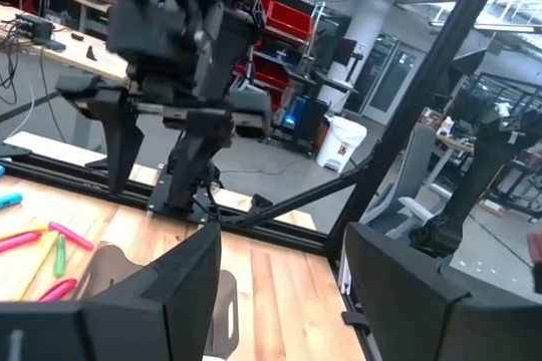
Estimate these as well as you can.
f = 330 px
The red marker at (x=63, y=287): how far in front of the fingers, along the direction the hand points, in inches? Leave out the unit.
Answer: 10.6
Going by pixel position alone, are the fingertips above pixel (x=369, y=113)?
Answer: no
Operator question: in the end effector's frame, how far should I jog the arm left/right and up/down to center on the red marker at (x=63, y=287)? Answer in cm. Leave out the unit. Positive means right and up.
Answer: (-27.6, -22.9)
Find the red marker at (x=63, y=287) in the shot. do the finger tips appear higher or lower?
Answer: higher
